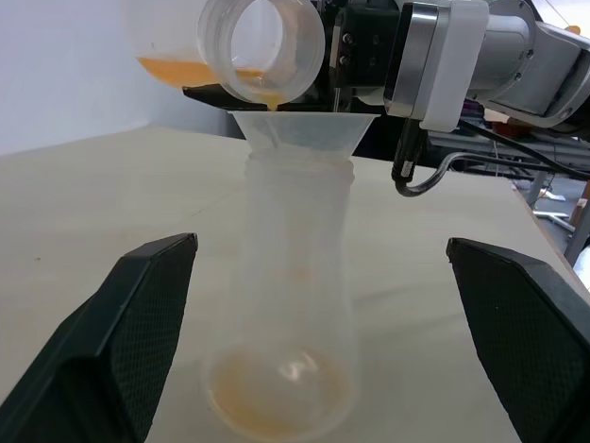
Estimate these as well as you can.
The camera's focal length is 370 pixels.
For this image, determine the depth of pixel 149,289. approximately 6.9 centimetres
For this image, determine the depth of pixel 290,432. approximately 18.5 centimetres
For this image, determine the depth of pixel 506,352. approximately 7.2 centimetres
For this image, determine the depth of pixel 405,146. approximately 17.6 centimetres
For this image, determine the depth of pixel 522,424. approximately 6.7 centimetres
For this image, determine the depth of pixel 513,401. approximately 6.9 centimetres
